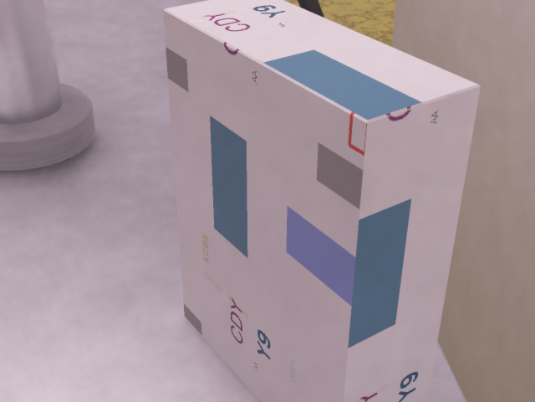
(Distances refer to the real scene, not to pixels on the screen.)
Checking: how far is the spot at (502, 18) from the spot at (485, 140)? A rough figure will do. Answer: 18 centimeters
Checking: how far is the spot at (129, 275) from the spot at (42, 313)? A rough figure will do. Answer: 6 centimeters
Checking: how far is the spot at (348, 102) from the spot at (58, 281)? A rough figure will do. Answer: 31 centimeters
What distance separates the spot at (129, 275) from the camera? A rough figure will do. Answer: 52 centimeters
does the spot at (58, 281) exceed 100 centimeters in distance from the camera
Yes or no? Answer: No
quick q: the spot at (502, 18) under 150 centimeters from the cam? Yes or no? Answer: Yes
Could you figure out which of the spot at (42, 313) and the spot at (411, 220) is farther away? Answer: The spot at (42, 313)
